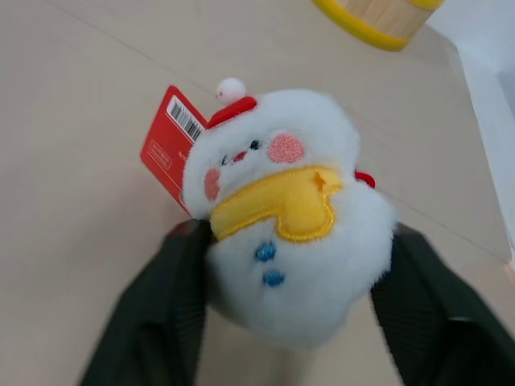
Q: What's the actual width across the snowman toy?
[1] 10 centimetres
[2] 6 centimetres
[3] 17 centimetres
[4] 28 centimetres
A: 2
